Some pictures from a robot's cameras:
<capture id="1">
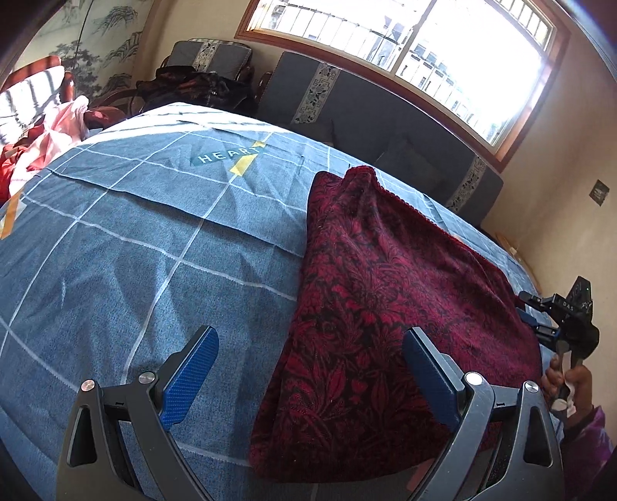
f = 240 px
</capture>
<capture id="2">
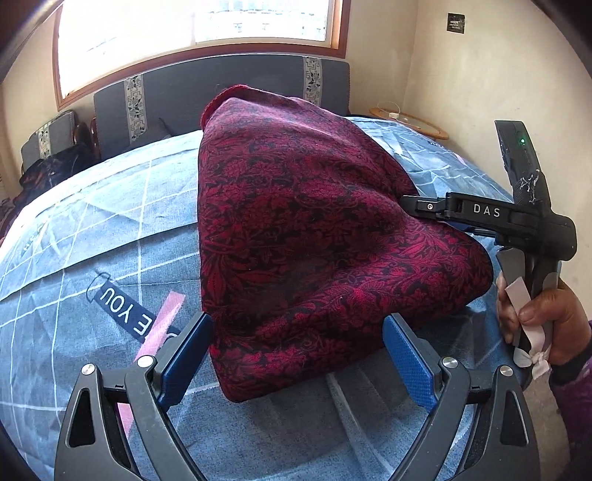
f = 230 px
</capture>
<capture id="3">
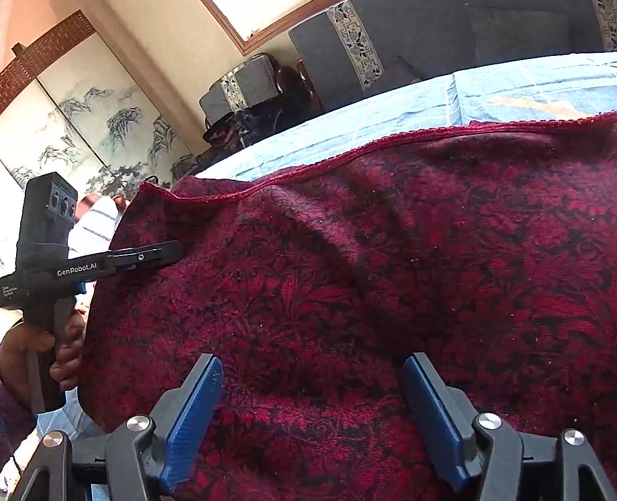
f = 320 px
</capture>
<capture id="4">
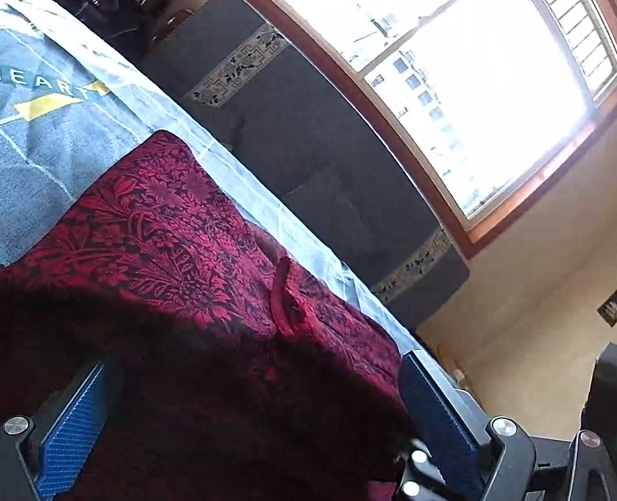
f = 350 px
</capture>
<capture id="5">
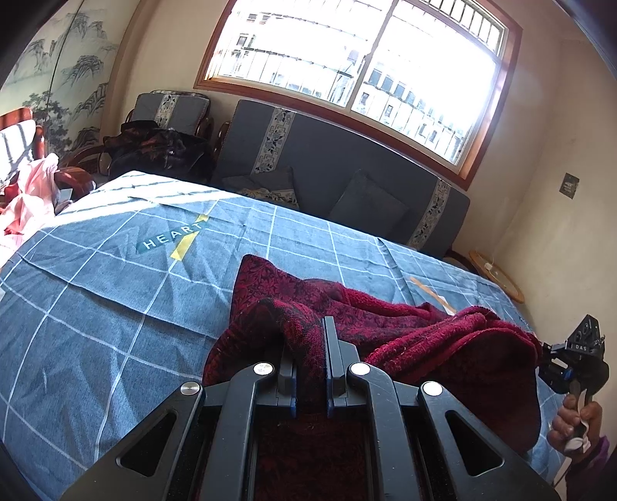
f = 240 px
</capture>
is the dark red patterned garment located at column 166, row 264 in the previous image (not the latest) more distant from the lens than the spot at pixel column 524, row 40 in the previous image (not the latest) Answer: No
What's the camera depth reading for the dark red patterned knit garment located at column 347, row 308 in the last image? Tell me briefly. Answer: 295 millimetres.
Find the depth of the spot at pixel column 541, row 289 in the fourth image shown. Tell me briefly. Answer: Maybe 1863 millimetres.
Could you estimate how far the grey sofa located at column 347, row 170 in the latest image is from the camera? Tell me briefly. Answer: Looks like 1225 millimetres.
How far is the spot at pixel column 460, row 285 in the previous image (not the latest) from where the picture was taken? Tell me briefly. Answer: About 1554 millimetres from the camera.
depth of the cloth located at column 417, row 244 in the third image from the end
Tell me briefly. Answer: 131 millimetres or so.
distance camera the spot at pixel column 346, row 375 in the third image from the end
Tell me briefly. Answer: Roughly 123 millimetres from the viewpoint.
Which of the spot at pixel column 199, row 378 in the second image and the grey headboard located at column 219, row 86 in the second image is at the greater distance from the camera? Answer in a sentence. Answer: The grey headboard located at column 219, row 86 in the second image lies farther out.
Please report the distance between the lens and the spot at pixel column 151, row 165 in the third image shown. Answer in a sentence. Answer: It's roughly 1868 millimetres from the lens.
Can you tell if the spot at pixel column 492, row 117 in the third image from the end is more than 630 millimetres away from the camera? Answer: No
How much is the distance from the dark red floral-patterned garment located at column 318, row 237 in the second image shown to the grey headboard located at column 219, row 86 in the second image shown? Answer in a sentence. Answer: I get 1262 millimetres.
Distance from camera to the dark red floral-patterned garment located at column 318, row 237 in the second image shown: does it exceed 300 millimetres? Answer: No
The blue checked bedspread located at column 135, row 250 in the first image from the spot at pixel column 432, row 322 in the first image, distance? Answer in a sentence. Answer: It's about 229 millimetres.
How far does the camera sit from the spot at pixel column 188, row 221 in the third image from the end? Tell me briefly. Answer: Roughly 258 millimetres.
